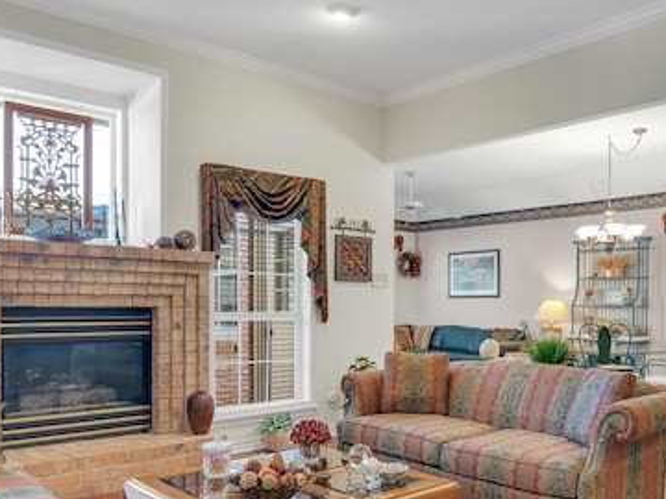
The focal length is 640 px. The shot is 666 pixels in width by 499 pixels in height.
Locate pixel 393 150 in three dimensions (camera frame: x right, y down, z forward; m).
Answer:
(0.58, -0.91, 6.05)

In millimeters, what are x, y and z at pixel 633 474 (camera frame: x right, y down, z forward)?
(1414, 1056, 2790)

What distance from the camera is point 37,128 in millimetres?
4912

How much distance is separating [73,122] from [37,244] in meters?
1.27

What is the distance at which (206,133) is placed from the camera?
5.11 m

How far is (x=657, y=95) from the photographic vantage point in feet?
13.2

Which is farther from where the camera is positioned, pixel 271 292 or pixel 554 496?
pixel 271 292

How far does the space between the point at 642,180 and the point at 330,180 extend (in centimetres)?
417

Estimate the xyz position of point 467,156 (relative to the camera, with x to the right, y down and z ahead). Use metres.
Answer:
(1.57, -1.08, 7.41)

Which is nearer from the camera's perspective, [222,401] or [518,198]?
[222,401]

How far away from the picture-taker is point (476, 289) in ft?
32.3

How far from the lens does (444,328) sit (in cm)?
957

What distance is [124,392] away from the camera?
15.5 feet

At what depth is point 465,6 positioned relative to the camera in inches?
165

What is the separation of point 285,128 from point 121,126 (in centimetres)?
124

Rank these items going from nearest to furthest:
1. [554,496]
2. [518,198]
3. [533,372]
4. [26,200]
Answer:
[554,496], [533,372], [26,200], [518,198]

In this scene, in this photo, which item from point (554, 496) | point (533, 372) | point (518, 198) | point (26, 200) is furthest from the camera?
point (518, 198)

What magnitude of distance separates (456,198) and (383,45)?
506 centimetres

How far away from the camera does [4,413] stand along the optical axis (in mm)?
4304

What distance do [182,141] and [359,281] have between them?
1.91 meters

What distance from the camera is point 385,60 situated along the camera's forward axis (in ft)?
17.0

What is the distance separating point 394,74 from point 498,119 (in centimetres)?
99

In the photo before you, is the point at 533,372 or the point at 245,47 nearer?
the point at 533,372
